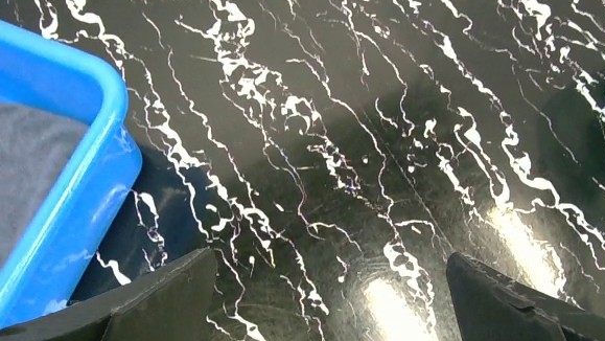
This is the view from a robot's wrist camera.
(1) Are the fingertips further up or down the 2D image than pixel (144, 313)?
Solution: up
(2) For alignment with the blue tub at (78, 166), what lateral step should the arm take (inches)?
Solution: 7.1in to the left
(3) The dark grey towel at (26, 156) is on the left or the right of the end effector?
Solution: left
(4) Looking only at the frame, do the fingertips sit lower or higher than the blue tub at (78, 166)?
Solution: lower
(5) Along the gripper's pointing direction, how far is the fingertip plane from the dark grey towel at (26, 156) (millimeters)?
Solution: 217mm
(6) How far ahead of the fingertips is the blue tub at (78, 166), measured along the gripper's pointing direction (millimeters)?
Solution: 127mm
